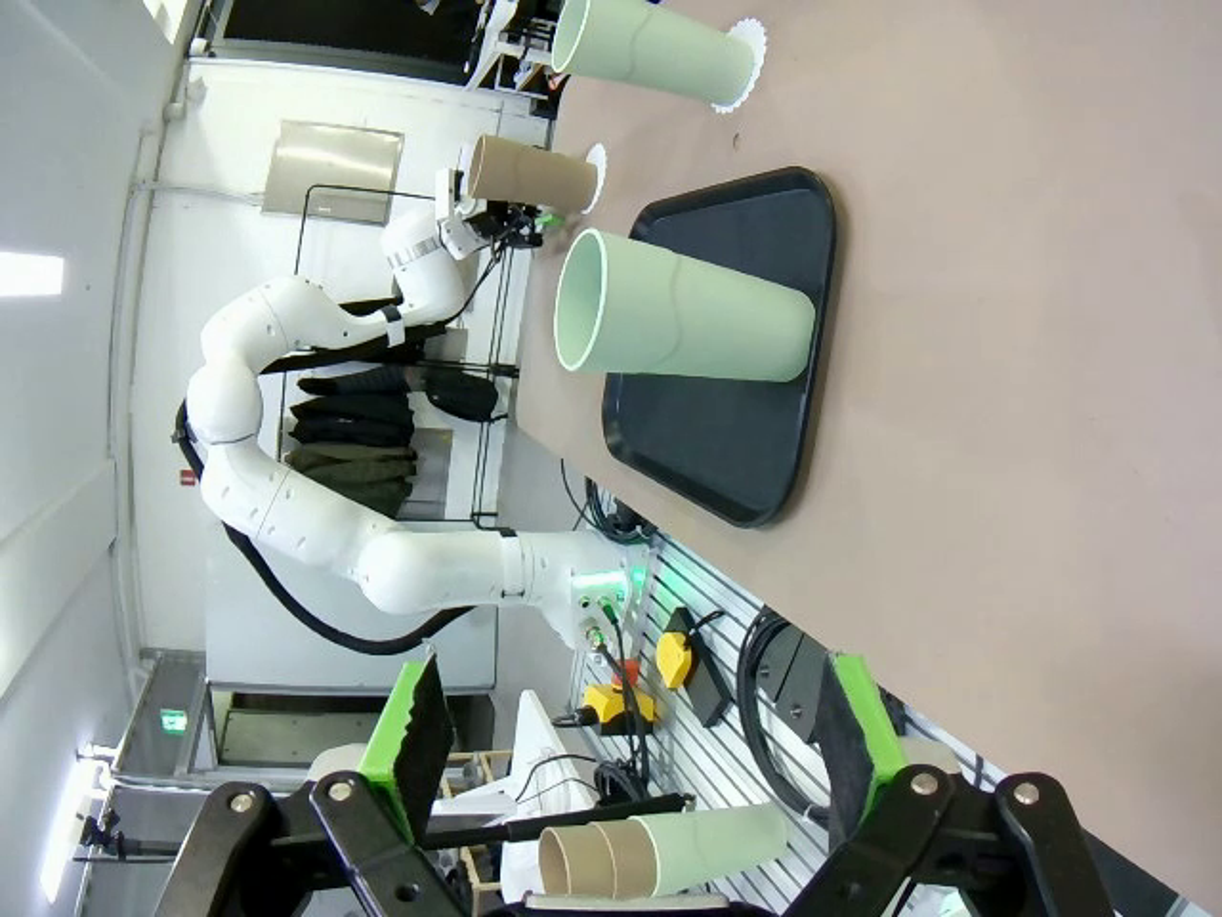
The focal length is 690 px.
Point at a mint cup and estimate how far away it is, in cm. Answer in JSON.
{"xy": [642, 306], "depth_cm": 38.3}
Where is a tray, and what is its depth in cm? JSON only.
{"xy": [718, 440], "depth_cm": 55.6}
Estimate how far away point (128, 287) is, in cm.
329.2
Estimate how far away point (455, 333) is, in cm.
418.7
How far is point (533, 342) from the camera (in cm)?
107.1
